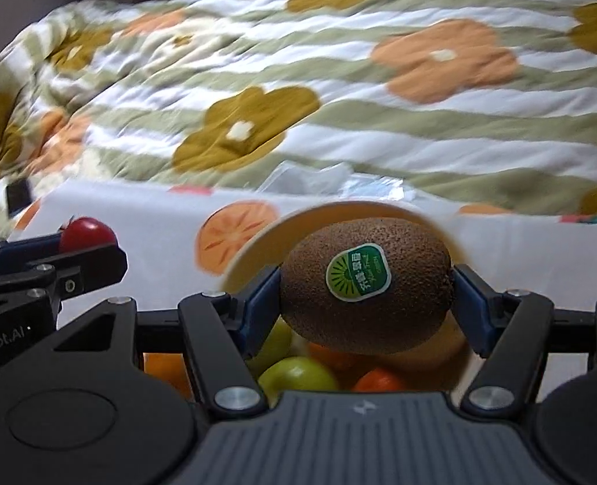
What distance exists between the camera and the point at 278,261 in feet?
1.16

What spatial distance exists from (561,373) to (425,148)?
47.1 centimetres

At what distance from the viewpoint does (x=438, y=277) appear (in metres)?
0.12

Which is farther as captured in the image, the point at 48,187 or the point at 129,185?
the point at 48,187

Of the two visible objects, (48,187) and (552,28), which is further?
(48,187)

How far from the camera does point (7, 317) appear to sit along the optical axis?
0.355ft

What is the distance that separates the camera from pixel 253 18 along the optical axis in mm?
1051

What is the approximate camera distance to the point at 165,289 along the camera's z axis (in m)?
0.39

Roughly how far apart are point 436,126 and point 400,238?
58.9 centimetres

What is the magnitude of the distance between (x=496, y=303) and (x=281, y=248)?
26.2 cm

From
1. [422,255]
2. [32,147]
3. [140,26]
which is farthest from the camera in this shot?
[140,26]

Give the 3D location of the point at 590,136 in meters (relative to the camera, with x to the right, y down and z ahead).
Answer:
(0.434, -0.146, 0.525)

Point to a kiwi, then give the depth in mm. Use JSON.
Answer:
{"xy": [366, 284], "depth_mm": 117}

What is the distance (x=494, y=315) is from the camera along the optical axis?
0.311ft

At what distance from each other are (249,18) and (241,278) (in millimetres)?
957

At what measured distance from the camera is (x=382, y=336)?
120 millimetres

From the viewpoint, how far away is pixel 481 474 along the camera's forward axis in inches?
1.76

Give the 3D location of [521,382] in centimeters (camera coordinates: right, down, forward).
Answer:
(3.5, 2.4, 6.1)
